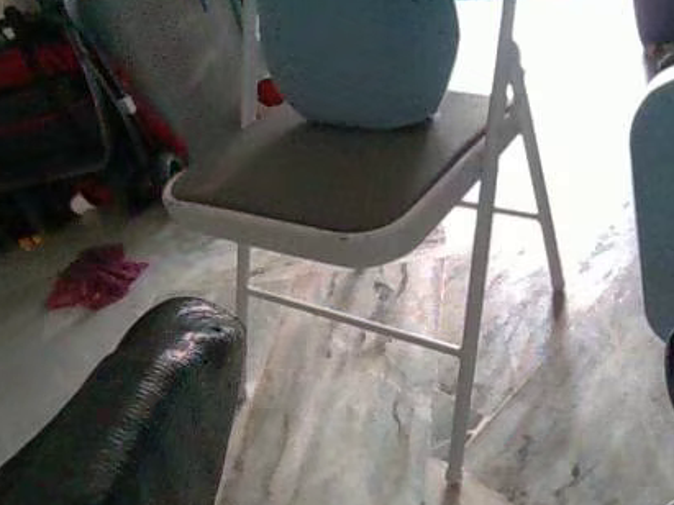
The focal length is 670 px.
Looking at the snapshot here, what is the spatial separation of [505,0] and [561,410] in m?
0.57

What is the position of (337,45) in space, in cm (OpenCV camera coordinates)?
(0.2, -26.1, 87.4)

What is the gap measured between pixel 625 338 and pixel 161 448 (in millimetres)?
1068

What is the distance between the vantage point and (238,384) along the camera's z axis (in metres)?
0.10

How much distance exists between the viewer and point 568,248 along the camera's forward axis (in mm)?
1217

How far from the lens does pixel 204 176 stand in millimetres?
912

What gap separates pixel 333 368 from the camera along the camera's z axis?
1.13m

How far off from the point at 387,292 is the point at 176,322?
3.792ft

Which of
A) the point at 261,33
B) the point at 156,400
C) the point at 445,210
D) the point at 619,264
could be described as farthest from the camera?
the point at 619,264

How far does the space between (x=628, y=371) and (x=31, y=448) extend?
1.03 m

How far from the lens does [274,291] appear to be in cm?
132.7

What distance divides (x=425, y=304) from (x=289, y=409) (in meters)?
0.30

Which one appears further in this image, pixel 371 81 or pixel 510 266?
pixel 510 266

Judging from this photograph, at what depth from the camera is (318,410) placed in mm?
1066

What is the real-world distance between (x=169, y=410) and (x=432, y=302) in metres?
1.14

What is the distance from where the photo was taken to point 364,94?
881 mm

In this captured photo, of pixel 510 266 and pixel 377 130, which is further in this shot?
pixel 510 266

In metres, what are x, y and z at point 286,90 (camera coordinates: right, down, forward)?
(-0.068, -0.220, 0.954)

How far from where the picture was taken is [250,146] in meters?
0.95

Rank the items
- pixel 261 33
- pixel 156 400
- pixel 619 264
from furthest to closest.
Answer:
pixel 619 264
pixel 261 33
pixel 156 400

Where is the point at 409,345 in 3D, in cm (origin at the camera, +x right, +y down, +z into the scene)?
(12.3, 15.9, 112.5)

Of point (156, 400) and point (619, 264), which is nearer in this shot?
point (156, 400)

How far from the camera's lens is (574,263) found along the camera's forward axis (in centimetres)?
118.1
